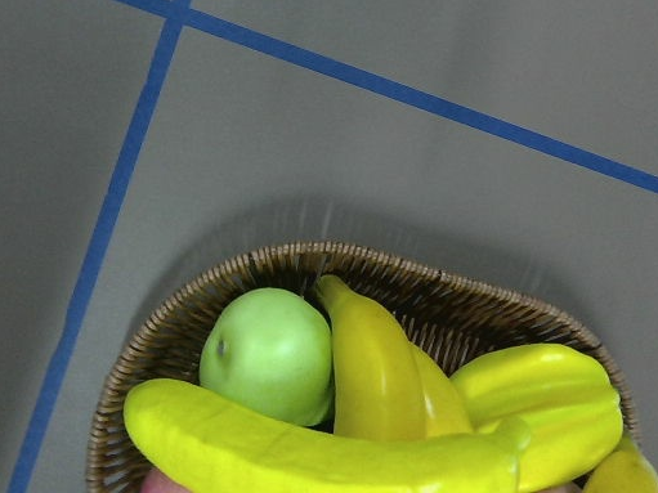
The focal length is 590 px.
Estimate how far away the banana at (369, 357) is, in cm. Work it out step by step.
Actual size ≈ 3.7 cm
Edges: (333, 362), (411, 352)
Size in pixels = √((411 - 333)² + (362 - 352)²) = 79 px
Distance from the camera = focal length · actual size / size in pixels = 590 · 3.7 / 79 = 27.6 cm
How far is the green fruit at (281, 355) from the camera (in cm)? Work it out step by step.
Actual size ≈ 6.5 cm
Edges: (215, 326), (331, 377)
Size in pixels = √((331 - 215)² + (377 - 326)²) = 127 px
Distance from the camera = focal length · actual size / size in pixels = 590 · 6.5 / 127 = 30.2 cm
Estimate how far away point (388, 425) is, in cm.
25.8
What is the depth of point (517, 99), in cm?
36.8
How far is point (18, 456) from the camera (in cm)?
33.7
